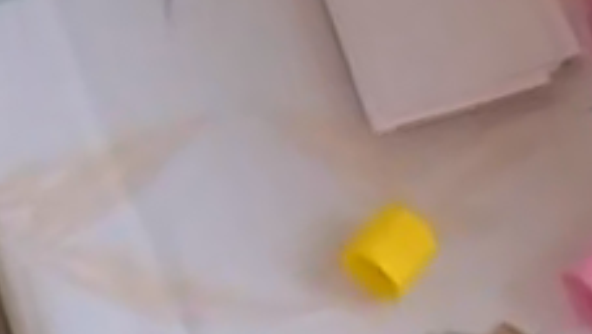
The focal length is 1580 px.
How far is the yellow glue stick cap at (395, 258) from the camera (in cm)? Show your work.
Edges: (421, 214), (358, 286)
Real size ~ 3.8 cm
Apparent size = sqrt((421 - 358)**2 + (286 - 214)**2) = 96 px
Distance from the camera = focal length * real size / apparent size = 1580 * 3.8 / 96 = 62.5 cm
